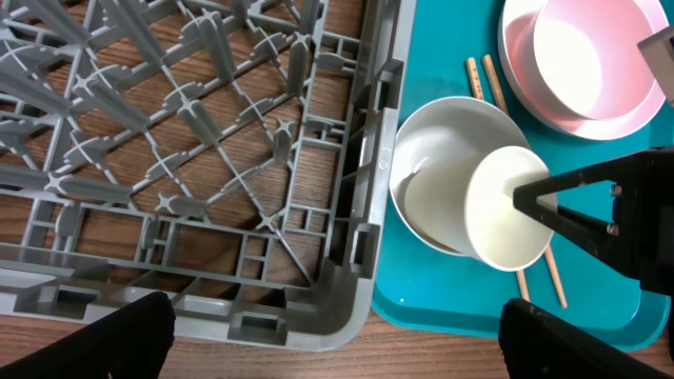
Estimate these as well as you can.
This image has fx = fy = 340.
Is the gripper lined up with the white cup at pixel (x=464, y=215) to within 40 millimeters? Answer in JSON.
=> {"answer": false}
What advance is still needed to bring the fingertips level with the dish rack at pixel (x=145, y=212)? Give it in millimetres. Answer in JSON.
=> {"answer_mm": 149}
How far ahead, along the approach direction, is the teal tray at pixel (x=440, y=294) from the gripper fingers? Give it in millimetres. Answer in JSON.
=> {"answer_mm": 151}
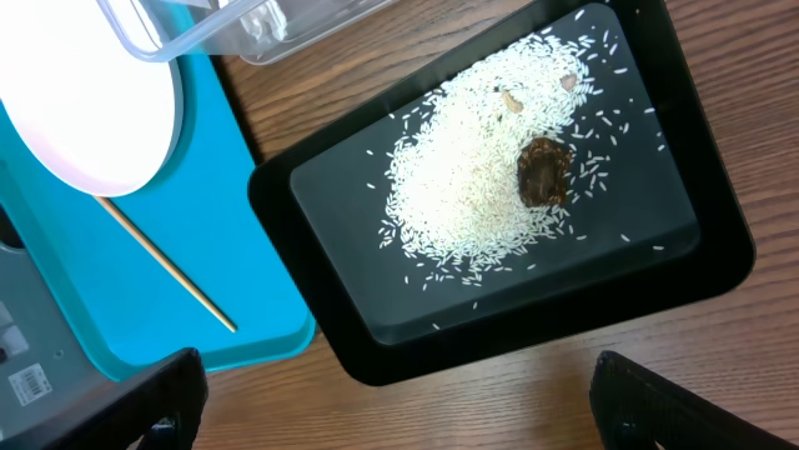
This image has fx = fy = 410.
Is the gripper lined up with the brown scrap at pixel (x=544, y=160) to within 50 millimeters? Answer in JSON.
=> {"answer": false}
What advance is still needed to bring the fingertips level with the black tray at pixel (x=601, y=281)? Give it in millimetres. Answer in JSON.
=> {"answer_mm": 162}
How far ahead, along the approach direction, is the brown scrap at pixel (x=544, y=160) from the gripper fingers? Give it in millimetres. Answer in JSON.
=> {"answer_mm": 177}
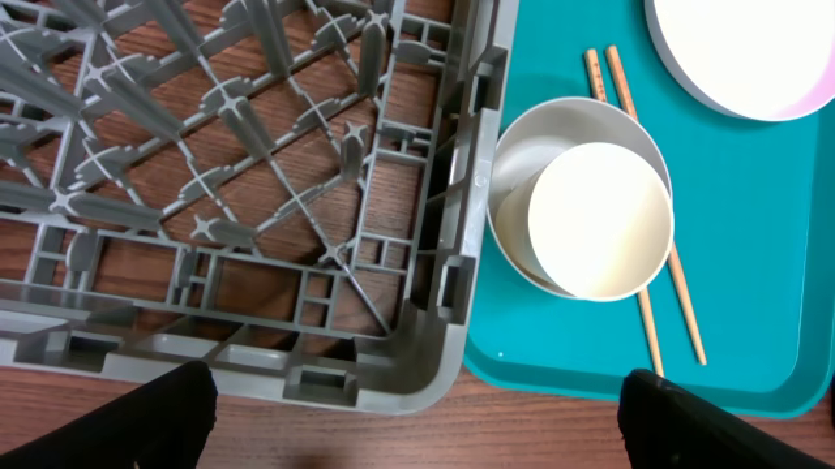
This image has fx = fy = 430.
What advance is still needed to bring the fingertips level with the dish rack at pixel (x=80, y=330)? Give it in millimetres. Answer in JSON.
=> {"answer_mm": 68}
How far ahead, along the approach direction, is the white cup at pixel (x=583, y=219) from the gripper fingers? Give it in millimetres. Answer in JSON.
=> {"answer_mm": 117}
